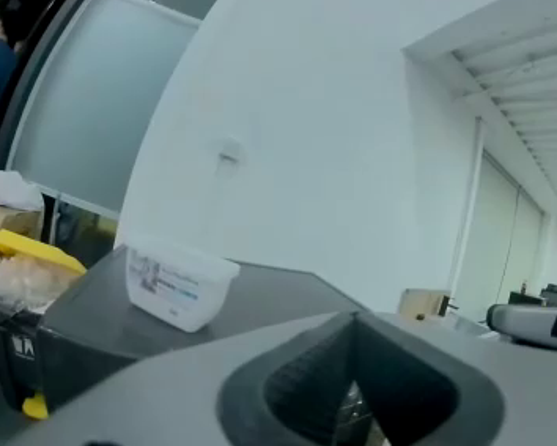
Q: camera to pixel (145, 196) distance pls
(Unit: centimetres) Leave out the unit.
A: 102.6
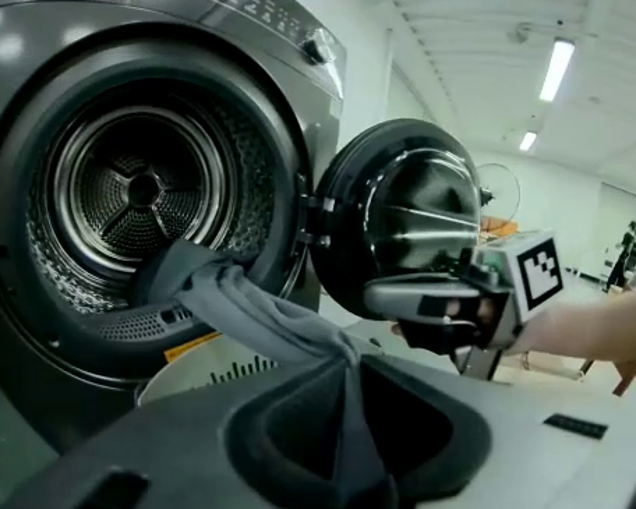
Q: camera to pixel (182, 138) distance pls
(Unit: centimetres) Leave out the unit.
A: 55.7
